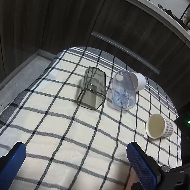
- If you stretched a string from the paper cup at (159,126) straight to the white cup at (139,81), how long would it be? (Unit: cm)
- 15.2 cm.
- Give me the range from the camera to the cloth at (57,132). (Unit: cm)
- 24.1 cm.
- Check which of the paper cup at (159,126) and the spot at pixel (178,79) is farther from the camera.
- The spot at pixel (178,79).
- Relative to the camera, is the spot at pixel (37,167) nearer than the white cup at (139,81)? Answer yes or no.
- Yes.
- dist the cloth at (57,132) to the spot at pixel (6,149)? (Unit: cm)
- 11.3 cm.
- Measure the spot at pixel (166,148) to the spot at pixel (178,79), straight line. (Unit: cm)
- 72.6 cm.
